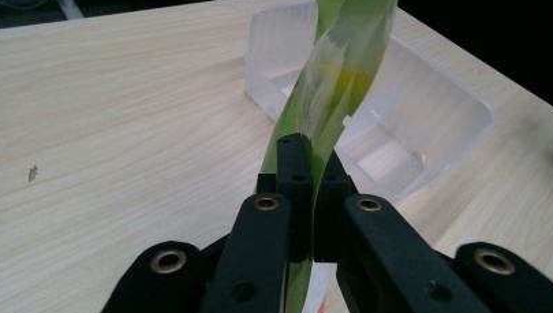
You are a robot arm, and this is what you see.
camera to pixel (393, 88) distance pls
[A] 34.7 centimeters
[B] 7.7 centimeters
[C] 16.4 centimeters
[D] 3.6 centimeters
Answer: A
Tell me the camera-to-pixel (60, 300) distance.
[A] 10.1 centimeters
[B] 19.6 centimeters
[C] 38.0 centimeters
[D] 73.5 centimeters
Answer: B
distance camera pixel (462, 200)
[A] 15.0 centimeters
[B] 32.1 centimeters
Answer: B
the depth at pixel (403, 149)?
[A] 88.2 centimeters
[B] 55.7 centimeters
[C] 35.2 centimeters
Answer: C
